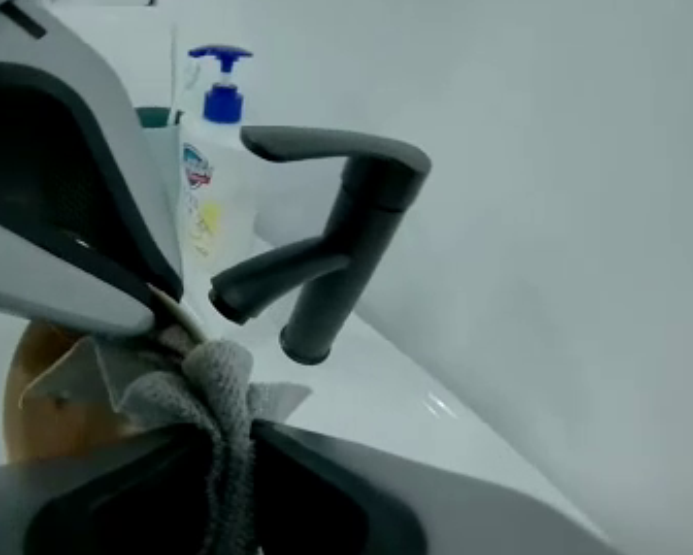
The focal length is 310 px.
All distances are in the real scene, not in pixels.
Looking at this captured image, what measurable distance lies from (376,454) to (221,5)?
1.447ft

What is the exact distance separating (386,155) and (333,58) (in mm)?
172

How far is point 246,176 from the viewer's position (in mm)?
220

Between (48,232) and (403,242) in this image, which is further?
(403,242)

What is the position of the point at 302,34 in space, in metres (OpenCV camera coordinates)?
(-0.027, -0.229, 0.248)

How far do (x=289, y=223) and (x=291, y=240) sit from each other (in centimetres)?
1.9

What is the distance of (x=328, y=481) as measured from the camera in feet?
0.224

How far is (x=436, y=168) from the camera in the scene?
0.797 ft

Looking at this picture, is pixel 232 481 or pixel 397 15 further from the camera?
pixel 397 15

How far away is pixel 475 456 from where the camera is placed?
0.251 m

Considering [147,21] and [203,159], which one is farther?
[147,21]

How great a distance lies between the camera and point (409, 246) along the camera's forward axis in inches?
11.06

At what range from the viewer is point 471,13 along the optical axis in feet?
0.594

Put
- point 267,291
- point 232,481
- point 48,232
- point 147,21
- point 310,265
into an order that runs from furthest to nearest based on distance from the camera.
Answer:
point 147,21 → point 310,265 → point 267,291 → point 232,481 → point 48,232

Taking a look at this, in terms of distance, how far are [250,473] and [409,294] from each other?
0.754ft

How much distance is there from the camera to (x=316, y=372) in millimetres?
260

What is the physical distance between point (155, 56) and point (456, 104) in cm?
41.9

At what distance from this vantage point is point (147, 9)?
11.24 inches

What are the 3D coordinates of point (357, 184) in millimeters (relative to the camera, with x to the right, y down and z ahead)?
(7, -48, 163)

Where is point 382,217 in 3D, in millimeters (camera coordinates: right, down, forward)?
(20, -31, 170)

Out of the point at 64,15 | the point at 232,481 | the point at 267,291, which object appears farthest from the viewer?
the point at 64,15

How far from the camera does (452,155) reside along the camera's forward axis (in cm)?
23.3

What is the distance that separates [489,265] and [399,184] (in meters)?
0.129
